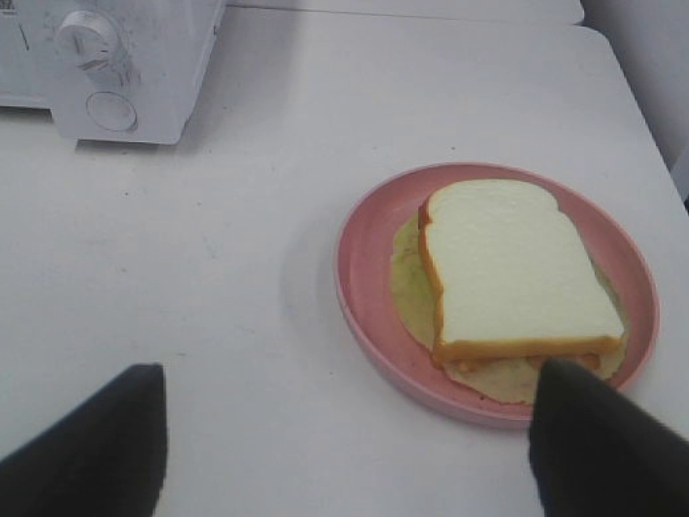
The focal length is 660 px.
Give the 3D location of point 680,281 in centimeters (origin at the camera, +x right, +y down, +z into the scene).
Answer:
(23.9, 1.6, 47.6)

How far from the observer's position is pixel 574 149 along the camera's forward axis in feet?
1.85

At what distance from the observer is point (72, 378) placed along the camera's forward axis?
1.324 ft

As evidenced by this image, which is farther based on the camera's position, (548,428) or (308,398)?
(308,398)

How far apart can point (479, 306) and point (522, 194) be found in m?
0.11

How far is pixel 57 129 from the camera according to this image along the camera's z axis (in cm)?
51.2

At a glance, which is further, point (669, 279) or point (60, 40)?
point (669, 279)

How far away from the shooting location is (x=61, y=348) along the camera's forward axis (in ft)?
1.37

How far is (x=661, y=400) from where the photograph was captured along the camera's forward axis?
1.349ft

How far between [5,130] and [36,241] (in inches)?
5.25

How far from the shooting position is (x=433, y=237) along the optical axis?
16.98 inches

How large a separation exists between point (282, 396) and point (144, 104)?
0.24 meters

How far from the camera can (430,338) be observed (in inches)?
16.22

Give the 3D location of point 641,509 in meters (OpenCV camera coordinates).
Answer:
(0.037, 0.031, 0.084)

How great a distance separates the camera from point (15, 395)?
1.296 ft

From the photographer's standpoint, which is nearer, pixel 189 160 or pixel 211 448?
pixel 211 448

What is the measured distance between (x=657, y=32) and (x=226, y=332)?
49.4cm

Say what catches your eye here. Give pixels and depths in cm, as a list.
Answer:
- round pink plate (371, 293): 44.4 cm
